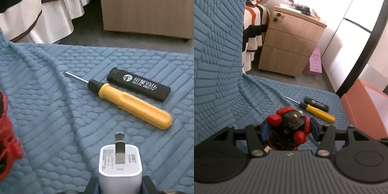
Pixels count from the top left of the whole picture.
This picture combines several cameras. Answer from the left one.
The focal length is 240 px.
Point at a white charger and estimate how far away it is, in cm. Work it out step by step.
Location: (119, 183)
Edges: (98, 178), (142, 178)
Apparent size = 142 - 98 = 44 px
Actual size: about 2.2 cm
Depth = focal length * actual size / apparent size = 240 * 2.2 / 44 = 12.0 cm
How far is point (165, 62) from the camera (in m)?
0.33
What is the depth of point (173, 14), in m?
0.84
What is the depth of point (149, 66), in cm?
32.7
